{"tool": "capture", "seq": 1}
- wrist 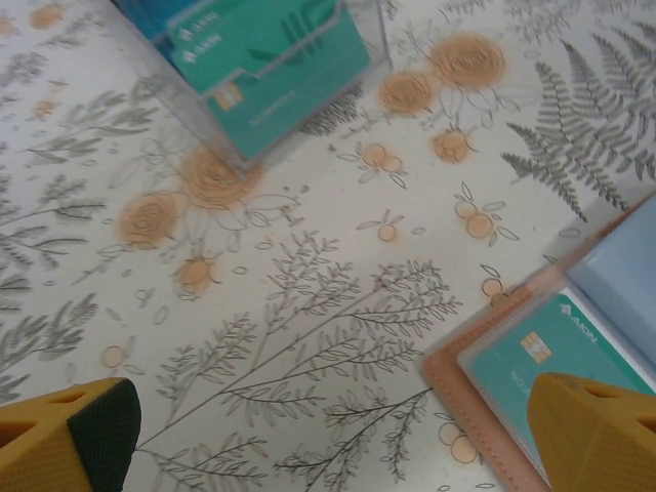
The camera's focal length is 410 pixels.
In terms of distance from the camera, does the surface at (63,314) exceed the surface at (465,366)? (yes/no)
yes
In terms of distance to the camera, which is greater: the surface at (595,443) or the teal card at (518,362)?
It would be the teal card at (518,362).
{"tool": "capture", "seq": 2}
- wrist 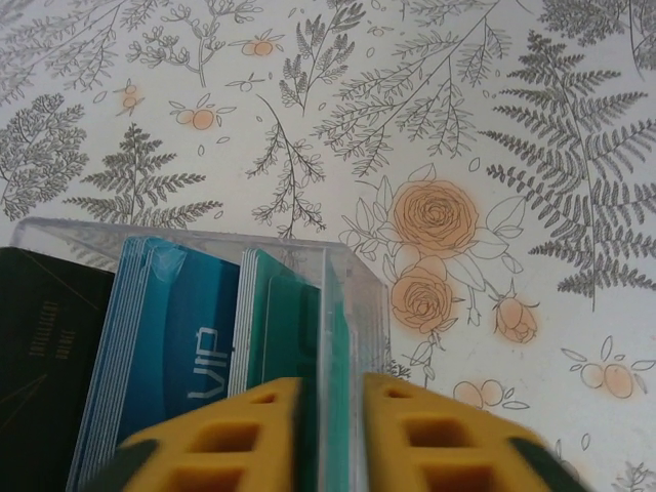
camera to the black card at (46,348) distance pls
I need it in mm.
Depth: 106 mm.
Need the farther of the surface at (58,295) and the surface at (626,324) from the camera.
The surface at (626,324) is the more distant one.
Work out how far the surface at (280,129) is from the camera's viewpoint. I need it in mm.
Depth: 209 mm.
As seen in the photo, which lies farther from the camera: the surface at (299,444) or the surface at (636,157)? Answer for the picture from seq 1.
The surface at (636,157) is farther.
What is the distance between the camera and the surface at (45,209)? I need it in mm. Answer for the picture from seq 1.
It's about 200 mm away.
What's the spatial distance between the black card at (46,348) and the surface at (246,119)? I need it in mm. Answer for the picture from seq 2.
roughly 145 mm
